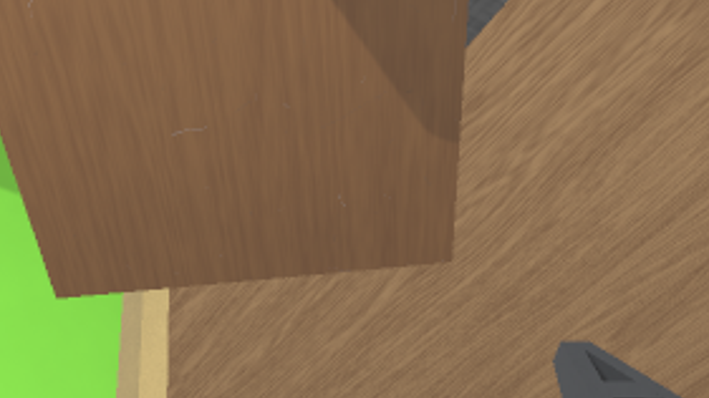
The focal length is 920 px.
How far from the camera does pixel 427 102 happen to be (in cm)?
50.8

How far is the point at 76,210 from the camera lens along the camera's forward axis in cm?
52.7

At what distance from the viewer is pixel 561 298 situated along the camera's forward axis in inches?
79.94

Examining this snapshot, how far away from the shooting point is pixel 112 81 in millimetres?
468

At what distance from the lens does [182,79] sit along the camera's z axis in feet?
1.55

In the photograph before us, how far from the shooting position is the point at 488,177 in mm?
1760

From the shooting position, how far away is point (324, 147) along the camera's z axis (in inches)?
20.48

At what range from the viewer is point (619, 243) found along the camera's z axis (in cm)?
193.2
